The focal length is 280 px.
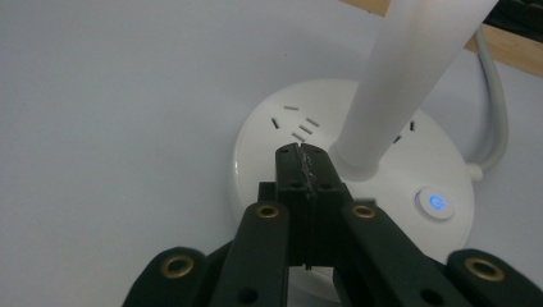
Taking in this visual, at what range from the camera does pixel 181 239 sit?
0.453 feet

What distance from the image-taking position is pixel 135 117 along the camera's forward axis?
0.177 metres

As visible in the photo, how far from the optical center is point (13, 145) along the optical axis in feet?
0.526

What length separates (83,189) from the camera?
0.487 ft

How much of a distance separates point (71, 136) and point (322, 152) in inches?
6.02

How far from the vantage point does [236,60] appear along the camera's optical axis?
0.697 feet

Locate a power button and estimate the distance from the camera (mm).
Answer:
(437, 204), 122 mm

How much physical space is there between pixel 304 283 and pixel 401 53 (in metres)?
0.081

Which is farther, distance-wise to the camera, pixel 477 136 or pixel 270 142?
pixel 477 136

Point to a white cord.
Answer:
(494, 108)

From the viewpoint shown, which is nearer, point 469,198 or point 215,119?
point 469,198

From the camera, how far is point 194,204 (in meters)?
0.148

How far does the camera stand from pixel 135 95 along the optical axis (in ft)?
0.613

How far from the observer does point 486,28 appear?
297 mm

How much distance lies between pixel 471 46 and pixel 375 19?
87mm

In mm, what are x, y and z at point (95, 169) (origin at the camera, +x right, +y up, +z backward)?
(-98, -9, -155)

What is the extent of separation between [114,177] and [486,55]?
0.292 m

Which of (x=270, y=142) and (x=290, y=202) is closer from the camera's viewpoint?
(x=290, y=202)

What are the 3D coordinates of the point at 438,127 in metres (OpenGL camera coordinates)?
(0.091, 0.015, -0.149)

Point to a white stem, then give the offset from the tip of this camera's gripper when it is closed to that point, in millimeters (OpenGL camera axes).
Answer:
[411, 77], offset (32, 30, 33)
